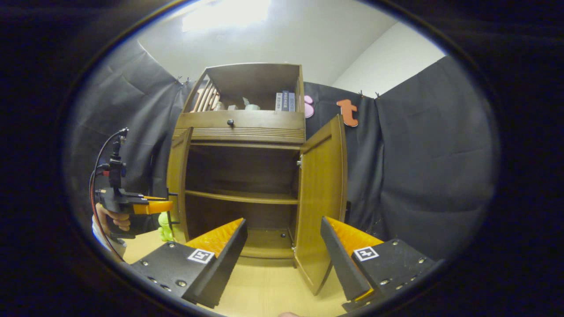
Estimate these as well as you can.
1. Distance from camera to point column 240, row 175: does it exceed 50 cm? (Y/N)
Y
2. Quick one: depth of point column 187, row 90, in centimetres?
About 80.5 cm from the camera.
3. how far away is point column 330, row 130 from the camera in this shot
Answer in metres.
Close to 0.279 m.
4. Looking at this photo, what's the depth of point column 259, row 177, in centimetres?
Approximately 85.9 cm.
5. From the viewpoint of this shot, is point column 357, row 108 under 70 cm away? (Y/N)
N
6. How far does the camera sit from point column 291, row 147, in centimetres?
50.9 cm or so.
